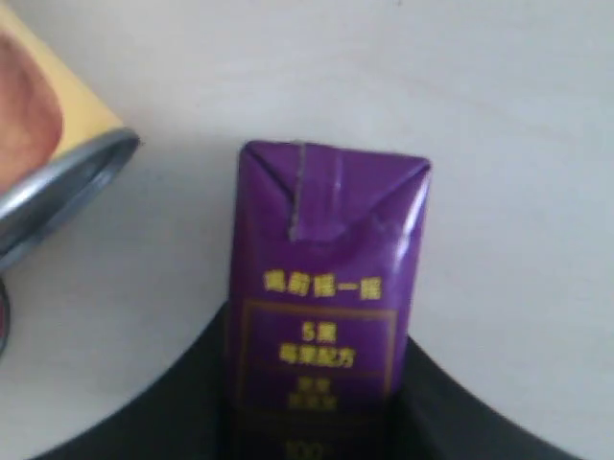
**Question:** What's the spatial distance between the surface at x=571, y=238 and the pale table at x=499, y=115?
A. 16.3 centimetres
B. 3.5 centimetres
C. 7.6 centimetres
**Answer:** B

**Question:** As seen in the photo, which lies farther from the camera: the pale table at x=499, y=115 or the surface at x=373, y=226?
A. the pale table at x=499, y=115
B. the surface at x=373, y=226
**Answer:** A

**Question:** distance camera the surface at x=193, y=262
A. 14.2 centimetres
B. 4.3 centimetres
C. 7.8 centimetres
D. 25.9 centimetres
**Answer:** A

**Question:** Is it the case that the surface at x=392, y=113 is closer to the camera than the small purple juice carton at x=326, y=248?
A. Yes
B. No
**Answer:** B

